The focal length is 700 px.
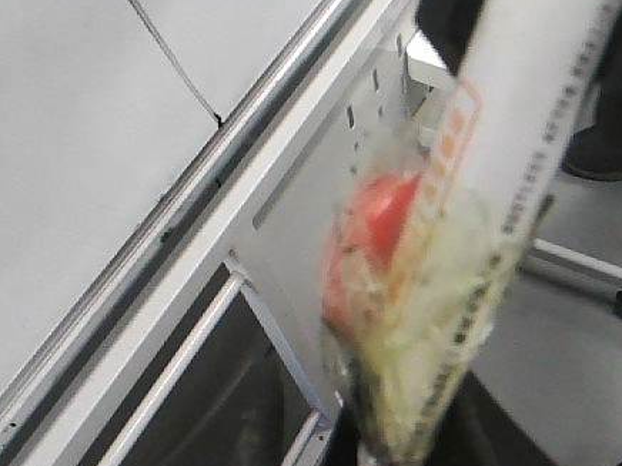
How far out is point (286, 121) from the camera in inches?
16.97

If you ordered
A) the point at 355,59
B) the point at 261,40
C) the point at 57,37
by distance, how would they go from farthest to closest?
the point at 355,59 → the point at 261,40 → the point at 57,37

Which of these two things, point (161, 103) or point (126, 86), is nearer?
point (126, 86)

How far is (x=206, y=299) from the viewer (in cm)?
43.2

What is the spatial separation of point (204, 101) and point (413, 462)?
277 millimetres

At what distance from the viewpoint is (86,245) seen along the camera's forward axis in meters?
0.316

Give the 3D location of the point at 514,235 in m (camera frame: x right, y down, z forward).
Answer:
(0.024, 0.000, 0.082)

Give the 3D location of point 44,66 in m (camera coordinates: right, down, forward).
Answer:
(-0.097, -0.061, 0.263)

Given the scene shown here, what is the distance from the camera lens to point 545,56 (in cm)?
7.0

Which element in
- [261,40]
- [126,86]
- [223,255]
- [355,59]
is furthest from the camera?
[355,59]

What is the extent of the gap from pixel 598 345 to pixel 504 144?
3.843ft

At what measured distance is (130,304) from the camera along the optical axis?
36.2cm

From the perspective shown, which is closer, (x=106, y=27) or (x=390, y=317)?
(x=390, y=317)

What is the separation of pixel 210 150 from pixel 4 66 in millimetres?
129

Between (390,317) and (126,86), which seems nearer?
(390,317)

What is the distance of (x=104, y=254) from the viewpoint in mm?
328

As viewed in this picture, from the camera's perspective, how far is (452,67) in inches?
3.25

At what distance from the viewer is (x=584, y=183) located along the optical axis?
1.305m

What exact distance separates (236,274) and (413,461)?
35.1 centimetres

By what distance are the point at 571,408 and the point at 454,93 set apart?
3.698 feet

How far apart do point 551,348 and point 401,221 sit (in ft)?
3.767

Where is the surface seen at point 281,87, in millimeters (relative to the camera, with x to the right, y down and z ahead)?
(-17, -83, 401)

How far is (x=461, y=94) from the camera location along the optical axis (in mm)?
78
